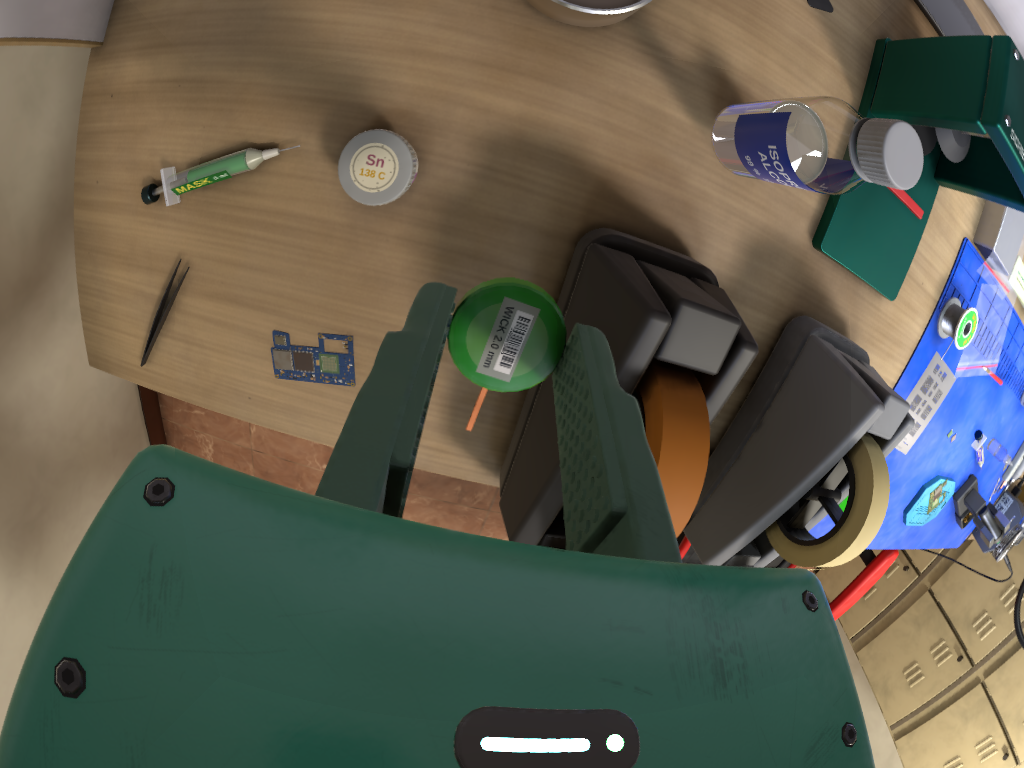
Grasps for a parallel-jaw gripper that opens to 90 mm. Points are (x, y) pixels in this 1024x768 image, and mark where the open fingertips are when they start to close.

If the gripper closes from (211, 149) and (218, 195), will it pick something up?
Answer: Yes

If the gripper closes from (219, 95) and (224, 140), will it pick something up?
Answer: No

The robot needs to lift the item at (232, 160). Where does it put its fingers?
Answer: [[221, 141], [224, 197]]

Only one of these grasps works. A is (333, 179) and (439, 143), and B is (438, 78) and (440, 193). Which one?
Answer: A

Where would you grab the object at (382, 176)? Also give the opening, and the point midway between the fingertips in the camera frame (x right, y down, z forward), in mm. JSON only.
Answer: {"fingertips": [[383, 114], [389, 217]], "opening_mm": 62, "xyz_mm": [-72, -124, 218]}

